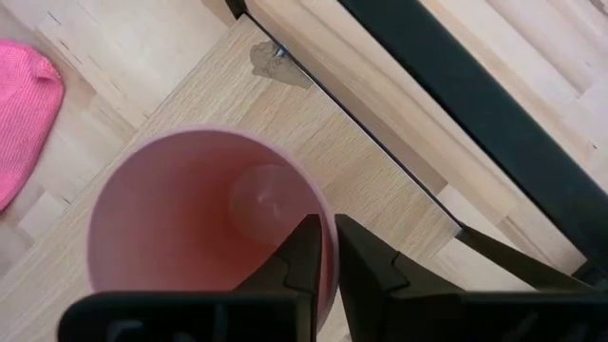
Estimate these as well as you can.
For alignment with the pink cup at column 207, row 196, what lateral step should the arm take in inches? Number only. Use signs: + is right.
-2.4
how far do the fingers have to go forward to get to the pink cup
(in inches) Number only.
2.2
